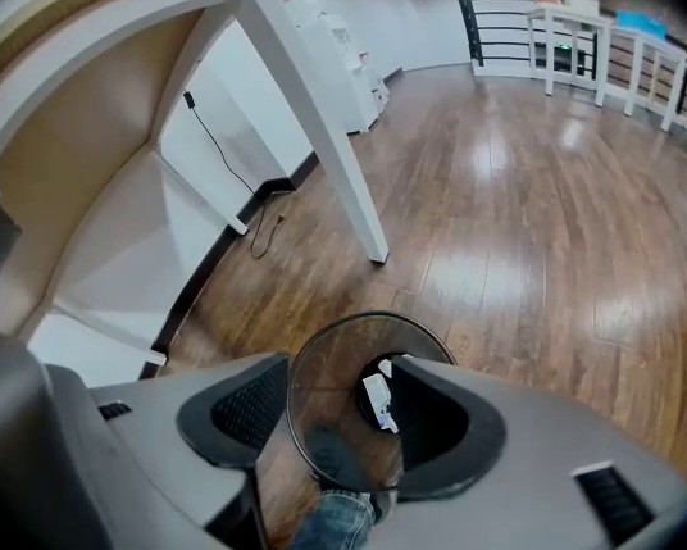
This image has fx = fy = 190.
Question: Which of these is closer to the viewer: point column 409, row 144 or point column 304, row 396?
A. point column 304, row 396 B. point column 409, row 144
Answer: A

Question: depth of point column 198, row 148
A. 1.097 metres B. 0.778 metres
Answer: B

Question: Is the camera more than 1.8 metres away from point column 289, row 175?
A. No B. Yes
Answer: A

